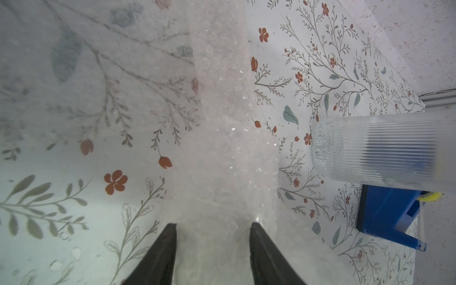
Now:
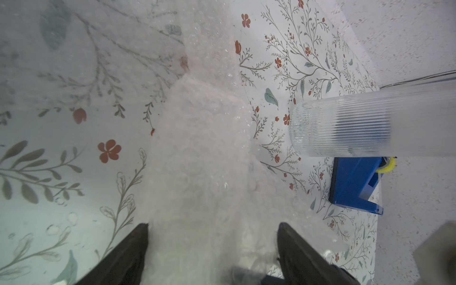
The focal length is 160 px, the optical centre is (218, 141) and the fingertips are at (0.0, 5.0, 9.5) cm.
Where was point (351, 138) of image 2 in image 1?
[385, 164]
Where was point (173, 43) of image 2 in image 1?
[184, 65]
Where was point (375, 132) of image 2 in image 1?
[415, 161]
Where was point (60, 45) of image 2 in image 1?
[69, 77]
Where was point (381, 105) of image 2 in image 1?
[423, 129]
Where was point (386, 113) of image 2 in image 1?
[430, 139]
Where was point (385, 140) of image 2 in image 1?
[428, 171]
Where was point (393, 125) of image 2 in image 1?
[439, 154]
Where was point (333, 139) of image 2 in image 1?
[362, 163]
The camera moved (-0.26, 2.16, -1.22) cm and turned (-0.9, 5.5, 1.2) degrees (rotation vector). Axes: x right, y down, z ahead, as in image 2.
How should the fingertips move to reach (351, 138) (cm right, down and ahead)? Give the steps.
Same point in image 1: (385, 164)
Lens distortion: small
Without the rotation = (385, 164) rotated by (0.9, -5.5, -1.2) degrees = (356, 157)
Parallax in y = 157 - 138 = 19 px
Pixels from centre = 157 - 141 = 16 px
Depth = (focal length * move down - pixels from centre * move ahead) / parallax = (160 * 2.16 - 16 * (-1.22)) / 19 = (345.6 - (-19.52)) / 19 = 365.12 / 19 = 19.2 cm
Right of the camera ≈ 16.1 cm
Down from the camera ≈ -0.3 cm
From the fingertips = (right, down, depth) - fingertips = (16.1, -0.3, 19.2) - (0.0, 5.0, 9.5) = (16.1, -5.3, 9.7) cm
Is that point where the fingertips would close? no
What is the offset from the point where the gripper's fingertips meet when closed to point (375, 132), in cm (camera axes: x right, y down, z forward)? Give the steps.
Same point in image 1: (415, 161)
Lens distortion: small, but non-square pixels can throw off triangulation
Depth ≈ 18.0 cm
Right of the camera ≈ 17.8 cm
Down from the camera ≈ -0.9 cm
From the fingertips = (right, down, depth) - fingertips = (17.8, -0.9, 18.0) - (0.0, 5.0, 9.5) = (17.8, -5.9, 8.5) cm
Is that point where the fingertips would close? no
